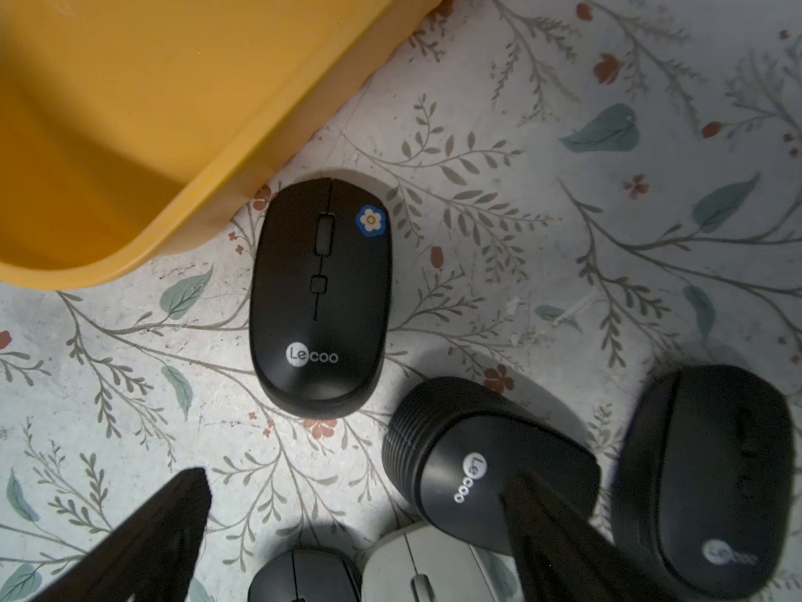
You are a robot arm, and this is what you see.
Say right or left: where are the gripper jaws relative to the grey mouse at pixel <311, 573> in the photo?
Right.

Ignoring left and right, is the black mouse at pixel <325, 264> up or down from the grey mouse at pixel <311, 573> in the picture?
Up.

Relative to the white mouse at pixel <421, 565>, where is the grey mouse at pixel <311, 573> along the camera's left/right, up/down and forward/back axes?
0.051 meters to the left; 0.005 meters down; 0.002 meters forward.

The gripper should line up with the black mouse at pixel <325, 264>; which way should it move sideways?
Left.

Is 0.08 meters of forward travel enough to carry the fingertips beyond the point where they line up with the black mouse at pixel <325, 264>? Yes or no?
Yes.

